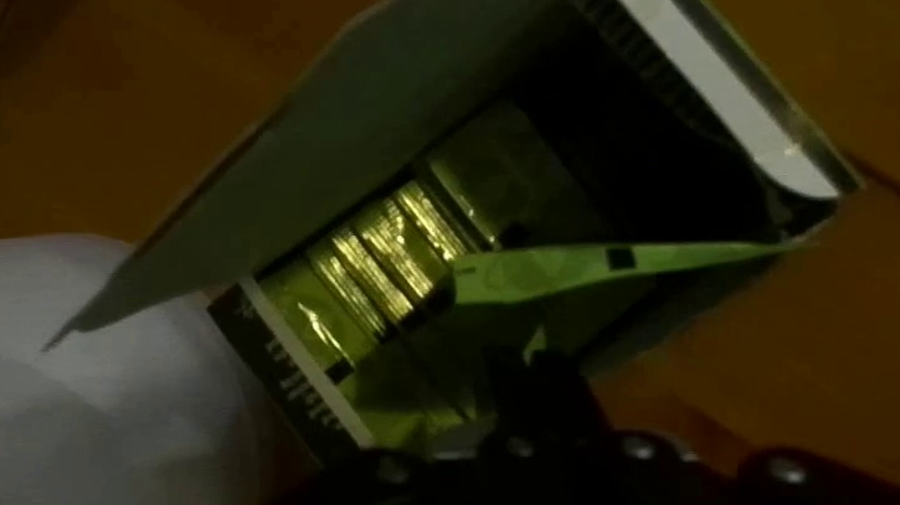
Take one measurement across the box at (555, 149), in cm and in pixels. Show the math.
True span ≈ 13.3 cm
Opposite edges: (269, 390), (715, 15)
Span in the image = √((715 - 269)² + (390 - 15)²) = 583 px
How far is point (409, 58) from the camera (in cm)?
15.2
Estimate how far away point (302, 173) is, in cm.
17.3
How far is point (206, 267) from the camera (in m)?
0.195
